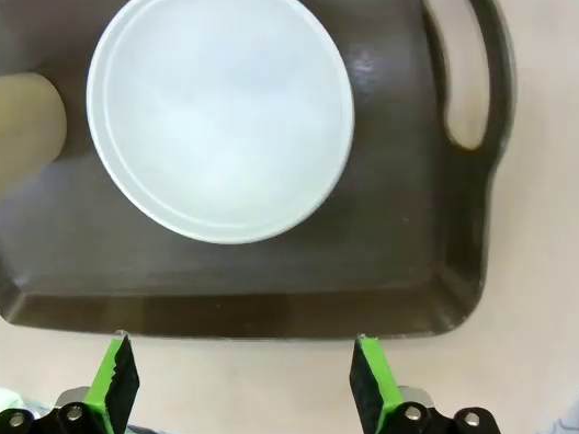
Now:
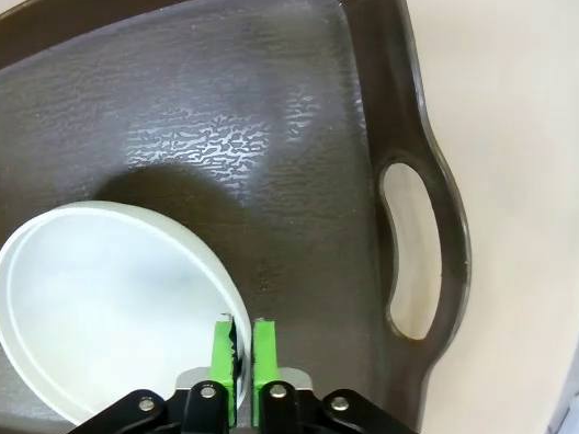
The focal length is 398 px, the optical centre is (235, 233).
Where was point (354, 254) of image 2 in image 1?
[407, 60]
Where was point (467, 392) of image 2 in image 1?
[531, 242]
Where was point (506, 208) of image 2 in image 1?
[546, 33]
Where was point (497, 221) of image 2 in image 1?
[540, 44]
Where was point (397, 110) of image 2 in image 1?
out of view
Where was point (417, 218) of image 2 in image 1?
[462, 29]
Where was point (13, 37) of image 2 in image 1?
out of view
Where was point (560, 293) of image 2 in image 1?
out of view
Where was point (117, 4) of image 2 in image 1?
out of view
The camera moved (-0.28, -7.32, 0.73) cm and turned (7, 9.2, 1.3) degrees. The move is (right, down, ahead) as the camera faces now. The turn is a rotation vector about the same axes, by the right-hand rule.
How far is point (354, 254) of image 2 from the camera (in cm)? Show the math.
Match in image 1: (407, 60)
Lens distortion: too large to triangulate
Depth by eye ≈ 17.9 cm
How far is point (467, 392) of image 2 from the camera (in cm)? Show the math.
Match in image 1: (531, 242)
Lens distortion: too large to triangulate
Depth by eye ≈ 20.3 cm
